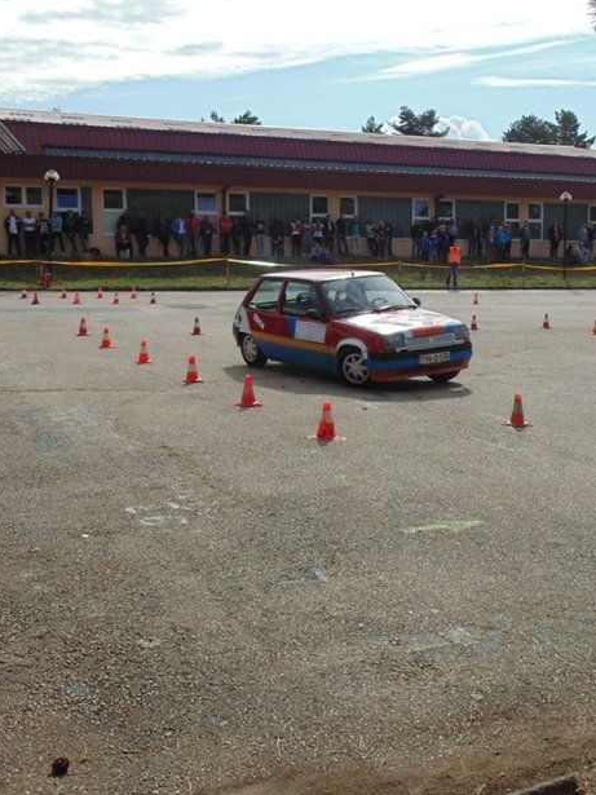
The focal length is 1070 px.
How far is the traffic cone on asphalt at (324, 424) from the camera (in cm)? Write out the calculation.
Endpoints: (330, 402), (319, 441)
True span ≈ 41.2 cm
Span in the image = √((330 − 319)² + (441 − 402)²) = 41 px
Distance from the camera = focal length × true span / span in the image = 1070 × 41.2 / 41 = 1075.2 cm
